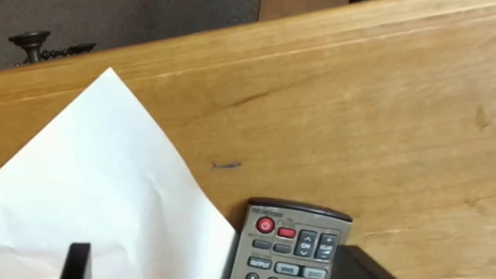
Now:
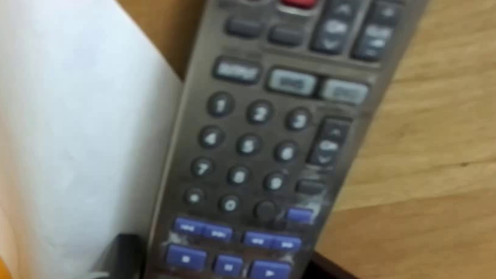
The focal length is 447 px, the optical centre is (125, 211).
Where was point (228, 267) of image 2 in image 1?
out of view
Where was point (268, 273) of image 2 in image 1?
out of view
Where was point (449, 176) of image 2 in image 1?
out of view
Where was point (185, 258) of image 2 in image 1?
out of view
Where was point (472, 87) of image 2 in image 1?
out of view
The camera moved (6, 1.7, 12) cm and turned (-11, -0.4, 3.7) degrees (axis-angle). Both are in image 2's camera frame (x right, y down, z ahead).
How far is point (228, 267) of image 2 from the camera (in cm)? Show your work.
Same point in image 1: out of view, so can't triangulate
Depth by eye ≈ 13.7 cm
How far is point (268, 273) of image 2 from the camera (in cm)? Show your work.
Same point in image 1: out of view, so can't triangulate
Depth by eye ≈ 13.7 cm
